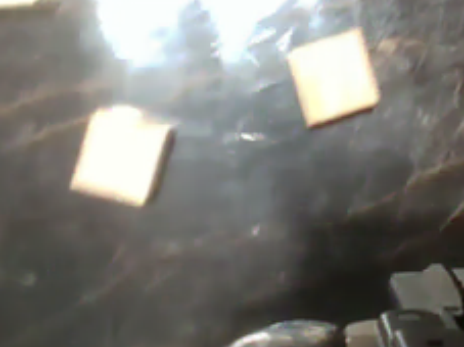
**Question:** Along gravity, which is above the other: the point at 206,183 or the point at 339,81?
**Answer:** the point at 339,81

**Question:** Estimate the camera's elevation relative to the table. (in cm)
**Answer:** 39.3 centimeters

